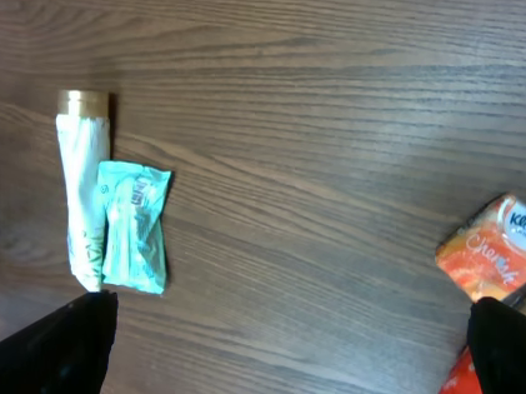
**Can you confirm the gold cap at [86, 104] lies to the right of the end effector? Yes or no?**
no

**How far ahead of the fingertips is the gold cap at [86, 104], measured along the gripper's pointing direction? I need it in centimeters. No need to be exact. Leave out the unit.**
31

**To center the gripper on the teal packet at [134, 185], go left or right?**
left

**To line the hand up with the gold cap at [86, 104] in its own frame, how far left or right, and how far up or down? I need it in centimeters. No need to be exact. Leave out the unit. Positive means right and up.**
(-20, -4)

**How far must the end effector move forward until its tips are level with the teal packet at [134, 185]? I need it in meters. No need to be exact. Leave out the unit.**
0.28

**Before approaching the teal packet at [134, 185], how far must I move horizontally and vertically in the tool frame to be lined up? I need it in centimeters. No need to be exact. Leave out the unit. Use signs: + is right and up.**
(-16, -11)

